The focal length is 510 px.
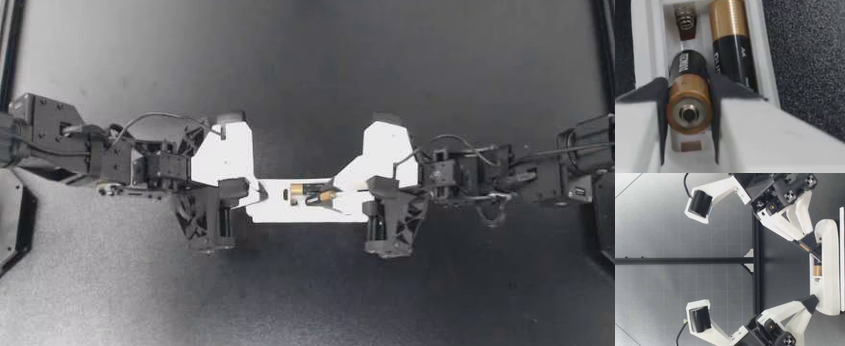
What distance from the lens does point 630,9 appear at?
215mm

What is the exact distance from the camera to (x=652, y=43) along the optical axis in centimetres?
18.6

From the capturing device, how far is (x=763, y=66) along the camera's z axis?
17.8 centimetres

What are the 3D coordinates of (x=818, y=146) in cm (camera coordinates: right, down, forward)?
(1.3, 0.9, 7.7)

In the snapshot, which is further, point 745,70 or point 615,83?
point 615,83

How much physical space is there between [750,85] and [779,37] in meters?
0.04

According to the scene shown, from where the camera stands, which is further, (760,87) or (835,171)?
(760,87)

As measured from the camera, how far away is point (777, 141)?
3.10 inches

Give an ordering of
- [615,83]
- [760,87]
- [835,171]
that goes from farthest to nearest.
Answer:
[615,83] → [760,87] → [835,171]

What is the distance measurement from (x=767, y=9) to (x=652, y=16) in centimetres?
5.3

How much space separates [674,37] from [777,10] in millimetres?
49

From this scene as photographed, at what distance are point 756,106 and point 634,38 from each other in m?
0.12

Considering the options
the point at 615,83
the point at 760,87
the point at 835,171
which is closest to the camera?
the point at 835,171

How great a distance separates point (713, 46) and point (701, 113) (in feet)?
0.23

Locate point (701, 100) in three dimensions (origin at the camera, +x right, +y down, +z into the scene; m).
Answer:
(-0.007, 0.003, 0.120)

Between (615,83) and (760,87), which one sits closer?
(760,87)

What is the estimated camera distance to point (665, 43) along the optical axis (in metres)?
0.18

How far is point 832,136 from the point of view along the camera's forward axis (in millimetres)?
197

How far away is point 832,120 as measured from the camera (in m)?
0.20

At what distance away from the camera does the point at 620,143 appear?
7.8 cm

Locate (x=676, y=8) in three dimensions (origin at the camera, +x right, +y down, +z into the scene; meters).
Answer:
(-0.020, -0.030, 0.192)

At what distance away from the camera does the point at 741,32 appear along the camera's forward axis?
186 mm

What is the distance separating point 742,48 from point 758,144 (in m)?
0.11
